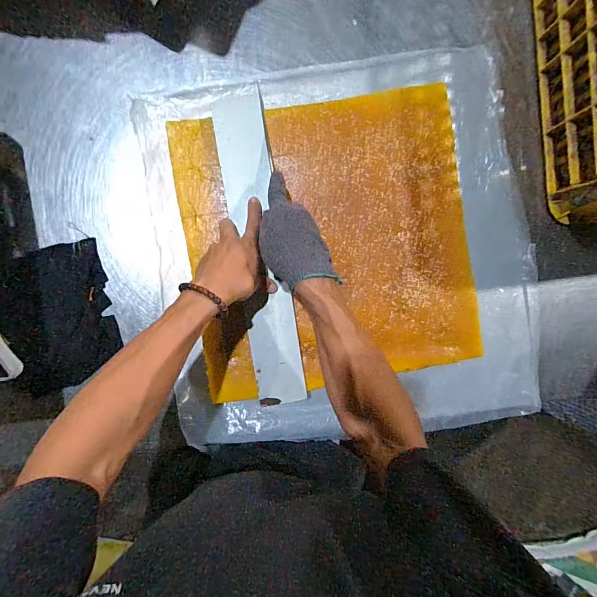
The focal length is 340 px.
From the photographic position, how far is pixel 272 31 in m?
0.529

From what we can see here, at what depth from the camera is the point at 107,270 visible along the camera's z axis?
20.86 inches

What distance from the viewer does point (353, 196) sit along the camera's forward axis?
51.3 cm

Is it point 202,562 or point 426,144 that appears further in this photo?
point 426,144

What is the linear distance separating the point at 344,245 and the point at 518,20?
476mm

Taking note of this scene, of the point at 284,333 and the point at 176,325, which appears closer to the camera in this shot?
the point at 176,325

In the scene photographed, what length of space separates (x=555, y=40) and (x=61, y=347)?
88.8cm

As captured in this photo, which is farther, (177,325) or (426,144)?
(426,144)

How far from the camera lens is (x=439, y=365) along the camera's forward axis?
21.32 inches

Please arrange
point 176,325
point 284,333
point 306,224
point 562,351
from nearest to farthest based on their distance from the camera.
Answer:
point 176,325 < point 306,224 < point 284,333 < point 562,351

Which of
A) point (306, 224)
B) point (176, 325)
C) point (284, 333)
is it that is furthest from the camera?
point (284, 333)

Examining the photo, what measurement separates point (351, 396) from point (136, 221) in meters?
0.415

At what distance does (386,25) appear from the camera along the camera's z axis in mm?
541

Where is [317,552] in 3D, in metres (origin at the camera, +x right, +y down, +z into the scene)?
(0.023, 0.302, 0.406)

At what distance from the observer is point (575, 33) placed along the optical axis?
0.485m

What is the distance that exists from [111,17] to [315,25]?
0.299 metres

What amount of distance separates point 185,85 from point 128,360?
1.400 feet

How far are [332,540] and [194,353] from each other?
0.319 m

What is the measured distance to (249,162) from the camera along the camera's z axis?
1.602 ft

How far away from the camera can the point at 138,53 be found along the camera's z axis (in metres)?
0.511

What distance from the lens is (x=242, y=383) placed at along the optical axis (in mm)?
511

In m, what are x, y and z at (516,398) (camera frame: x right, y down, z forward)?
(0.363, 0.167, 0.567)

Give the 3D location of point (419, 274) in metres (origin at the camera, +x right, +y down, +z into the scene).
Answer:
(0.187, -0.038, 0.526)
